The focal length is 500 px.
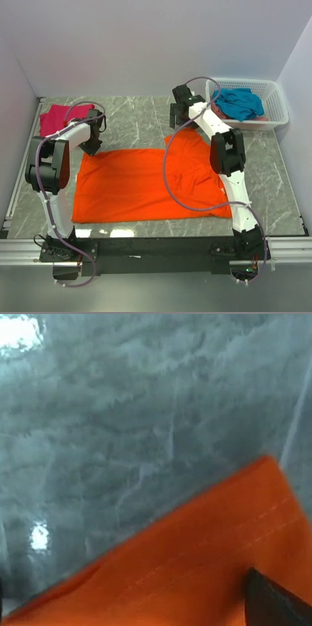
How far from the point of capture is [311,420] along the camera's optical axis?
5.36 inches

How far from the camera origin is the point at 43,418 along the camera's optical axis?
0.435 ft

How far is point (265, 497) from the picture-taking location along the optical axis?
0.14 meters

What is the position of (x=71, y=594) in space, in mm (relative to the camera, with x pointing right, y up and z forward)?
(-26, -38, 147)

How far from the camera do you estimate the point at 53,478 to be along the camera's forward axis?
0.14 metres

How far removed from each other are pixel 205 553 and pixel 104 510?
0.03 m

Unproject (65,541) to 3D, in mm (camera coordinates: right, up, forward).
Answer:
(-26, -21, 144)

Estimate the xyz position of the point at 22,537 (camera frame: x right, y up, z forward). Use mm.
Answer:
(-39, -20, 142)

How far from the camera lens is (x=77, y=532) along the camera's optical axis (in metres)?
0.14

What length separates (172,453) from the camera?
0.450 ft

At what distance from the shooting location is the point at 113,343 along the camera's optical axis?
128 millimetres

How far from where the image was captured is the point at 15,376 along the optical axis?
5.08 inches

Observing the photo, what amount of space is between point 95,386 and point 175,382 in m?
0.02

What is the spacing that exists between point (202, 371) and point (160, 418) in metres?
0.02

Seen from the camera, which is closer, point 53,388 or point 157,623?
point 53,388

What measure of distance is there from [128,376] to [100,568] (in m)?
0.06

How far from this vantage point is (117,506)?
0.14 meters

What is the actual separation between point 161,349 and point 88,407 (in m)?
0.02
